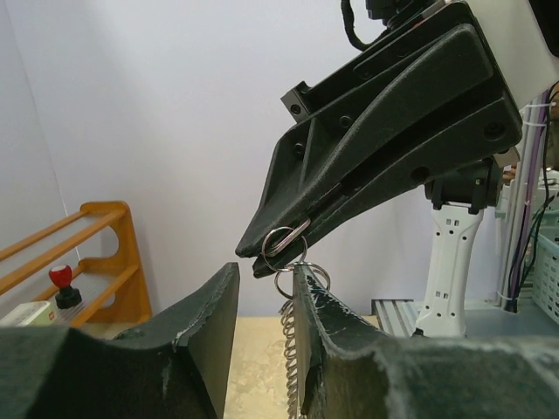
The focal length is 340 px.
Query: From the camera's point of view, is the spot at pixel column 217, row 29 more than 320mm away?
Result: Yes
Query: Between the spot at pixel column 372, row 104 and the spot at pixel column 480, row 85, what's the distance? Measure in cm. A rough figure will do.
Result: 4cm
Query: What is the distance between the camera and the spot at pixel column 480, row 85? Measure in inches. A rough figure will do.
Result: 5in
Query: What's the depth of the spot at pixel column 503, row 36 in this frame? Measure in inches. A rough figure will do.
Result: 5in
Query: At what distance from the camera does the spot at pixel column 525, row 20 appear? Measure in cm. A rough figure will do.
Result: 13cm
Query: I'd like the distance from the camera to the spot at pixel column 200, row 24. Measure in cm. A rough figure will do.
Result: 67cm
